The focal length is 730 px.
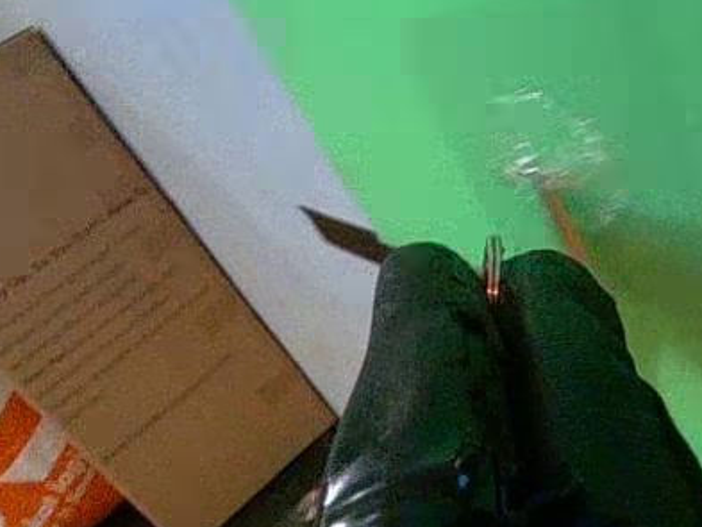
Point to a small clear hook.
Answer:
[556,161]

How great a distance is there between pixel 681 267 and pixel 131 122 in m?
0.42

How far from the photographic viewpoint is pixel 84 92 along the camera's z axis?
52.2cm

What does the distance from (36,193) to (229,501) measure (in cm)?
28.5

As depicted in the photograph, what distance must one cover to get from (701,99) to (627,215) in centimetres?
2.7

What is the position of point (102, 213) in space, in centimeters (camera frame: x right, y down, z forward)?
(-17.8, -3.7, 54.1)

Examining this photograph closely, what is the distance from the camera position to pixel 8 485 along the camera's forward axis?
2.203 feet

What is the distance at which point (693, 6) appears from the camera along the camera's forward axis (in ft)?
0.22

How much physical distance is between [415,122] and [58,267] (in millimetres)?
458

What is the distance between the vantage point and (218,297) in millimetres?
582

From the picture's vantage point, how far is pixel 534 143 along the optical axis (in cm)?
10.7

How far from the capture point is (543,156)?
0.11 metres

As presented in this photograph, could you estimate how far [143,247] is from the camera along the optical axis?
55.5 centimetres

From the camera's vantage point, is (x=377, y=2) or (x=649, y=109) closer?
(x=649, y=109)

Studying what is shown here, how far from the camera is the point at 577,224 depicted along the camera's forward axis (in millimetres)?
112

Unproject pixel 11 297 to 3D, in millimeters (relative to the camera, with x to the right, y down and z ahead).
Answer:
(-234, 22, 531)

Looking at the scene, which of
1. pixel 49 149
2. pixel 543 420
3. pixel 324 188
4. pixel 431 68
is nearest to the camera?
pixel 543 420

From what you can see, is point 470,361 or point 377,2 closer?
point 470,361
